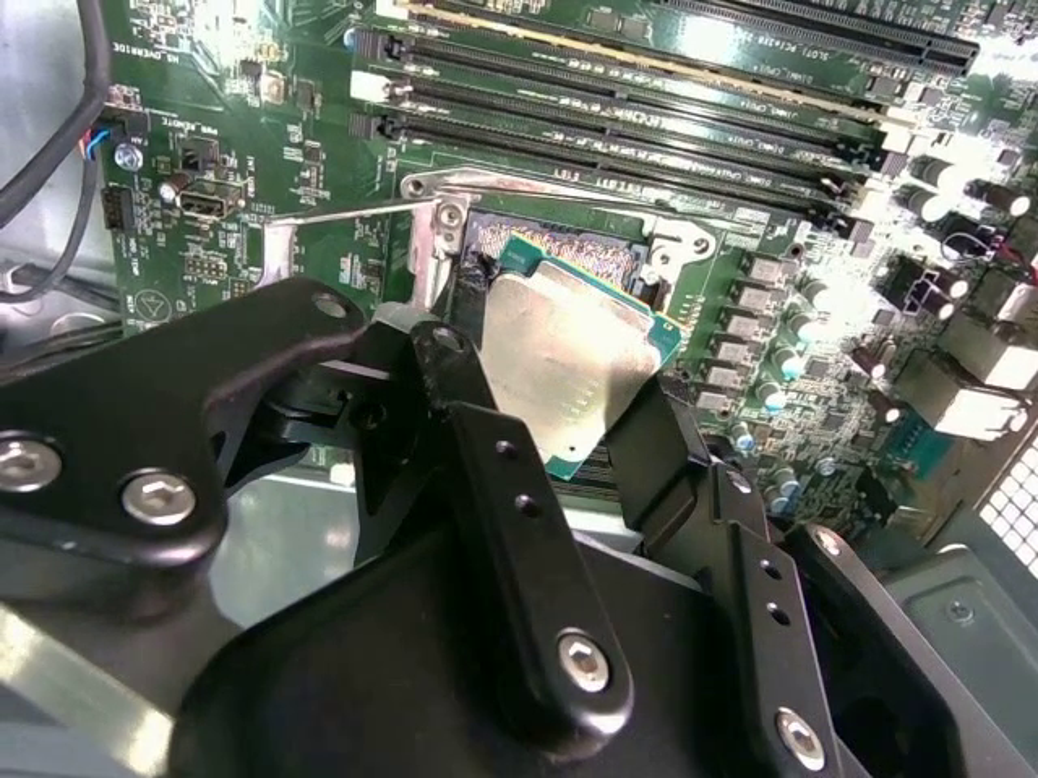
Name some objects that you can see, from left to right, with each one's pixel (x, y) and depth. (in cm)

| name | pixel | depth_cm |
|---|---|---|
| black RAM slot | [403, 125] | 18.6 |
| silver capacitor | [740, 435] | 24.3 |
| black RAM slot | [763, 130] | 19.0 |
| silver capacitor | [771, 394] | 23.2 |
| silver capacitor | [776, 501] | 25.9 |
| silver capacitor | [784, 480] | 25.6 |
| silver capacitor | [803, 326] | 21.7 |
| green motherboard | [811, 192] | 19.9 |
| silver capacitor | [818, 294] | 21.1 |
| black RAM slot | [840, 39] | 17.2 |
| silver capacitor | [930, 206] | 19.6 |
| silver capacitor | [951, 179] | 19.3 |

